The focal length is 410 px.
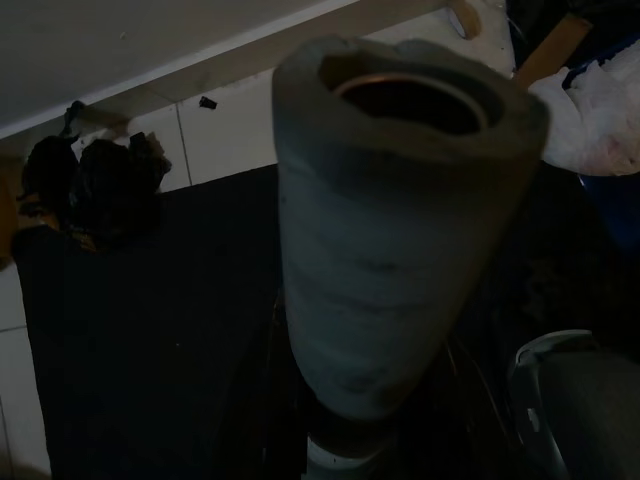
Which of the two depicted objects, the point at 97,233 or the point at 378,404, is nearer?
the point at 378,404

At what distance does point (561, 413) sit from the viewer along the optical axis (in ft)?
0.801

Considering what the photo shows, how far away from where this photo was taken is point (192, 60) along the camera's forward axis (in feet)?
2.131

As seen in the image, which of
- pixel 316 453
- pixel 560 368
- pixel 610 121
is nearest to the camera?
pixel 316 453

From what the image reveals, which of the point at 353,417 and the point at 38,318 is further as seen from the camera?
the point at 38,318

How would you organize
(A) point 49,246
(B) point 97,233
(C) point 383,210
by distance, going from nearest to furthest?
(C) point 383,210, (B) point 97,233, (A) point 49,246

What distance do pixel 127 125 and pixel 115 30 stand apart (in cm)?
28.3

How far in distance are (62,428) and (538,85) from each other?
1076 millimetres

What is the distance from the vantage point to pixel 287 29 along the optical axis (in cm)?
60.5

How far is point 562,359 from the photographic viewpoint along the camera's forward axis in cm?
27.3

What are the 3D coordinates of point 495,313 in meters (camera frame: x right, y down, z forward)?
(0.259, 0.113, 0.611)

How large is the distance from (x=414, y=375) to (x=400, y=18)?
0.691 meters

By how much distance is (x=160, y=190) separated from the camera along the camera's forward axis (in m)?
0.787

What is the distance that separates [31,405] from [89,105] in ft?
2.160

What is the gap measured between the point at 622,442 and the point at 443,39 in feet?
2.002

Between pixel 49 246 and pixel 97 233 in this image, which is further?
pixel 49 246

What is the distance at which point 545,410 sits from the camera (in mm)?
271

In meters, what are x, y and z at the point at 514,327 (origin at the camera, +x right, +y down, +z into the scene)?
(0.281, 0.131, 0.597)

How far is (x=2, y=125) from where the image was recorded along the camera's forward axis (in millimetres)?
752

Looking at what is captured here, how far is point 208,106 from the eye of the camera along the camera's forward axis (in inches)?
29.61

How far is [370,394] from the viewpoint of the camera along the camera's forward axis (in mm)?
60

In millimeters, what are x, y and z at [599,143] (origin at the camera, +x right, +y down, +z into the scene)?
(329, -114, 482)

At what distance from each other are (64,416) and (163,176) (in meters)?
0.556
